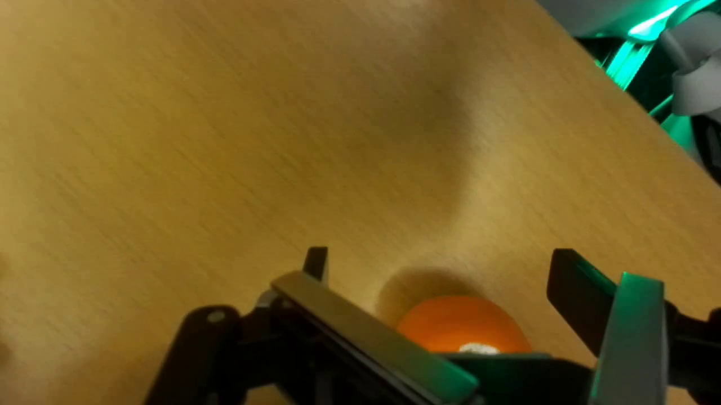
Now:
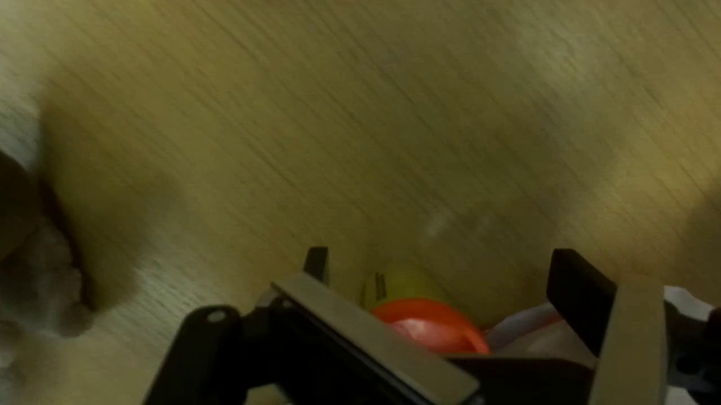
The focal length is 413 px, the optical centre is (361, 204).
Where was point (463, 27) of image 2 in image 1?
[213, 243]
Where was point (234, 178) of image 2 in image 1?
[54, 342]
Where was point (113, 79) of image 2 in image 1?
out of view
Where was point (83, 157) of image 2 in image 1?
out of view
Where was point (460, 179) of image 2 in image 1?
hidden
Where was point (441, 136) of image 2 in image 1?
hidden
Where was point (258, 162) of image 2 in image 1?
[73, 331]
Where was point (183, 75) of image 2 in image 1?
[19, 274]
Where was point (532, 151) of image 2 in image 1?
hidden
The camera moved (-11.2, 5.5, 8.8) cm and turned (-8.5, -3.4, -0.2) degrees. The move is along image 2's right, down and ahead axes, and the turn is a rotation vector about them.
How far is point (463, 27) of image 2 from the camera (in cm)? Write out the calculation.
Same point in image 1: (213, 243)
Lens distortion: small
Without the rotation = (213, 243) rotated by (8.5, 3.4, 0.2) degrees = (240, 181)
Disparity in x = 240 - 463 = -223 px
Pixels from centre = 240 - 361 = -121 px
Depth = (focal length · move right - pixels from centre · move ahead) / disparity = (413 · (-11.2) - (-121) · 8.8) / (-223) = (-4625.6 - (-1064.8)) / (-223) = -3560.8 / (-223) = 16.0 cm
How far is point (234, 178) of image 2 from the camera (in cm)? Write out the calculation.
Same point in image 1: (54, 342)
Lens distortion: small
Without the rotation = (54, 342) rotated by (8.5, 3.4, 0.2) degrees = (100, 272)
Disparity in x = 100 - 234 = -134 px
Pixels from centre = 100 - 361 = -261 px
Depth = (focal length · move right - pixels from centre · move ahead) / disparity = (413 · (-11.2) - (-261) · 8.8) / (-134) = (-4625.6 - (-2296.8)) / (-134) = -2328.8 / (-134) = 17.4 cm
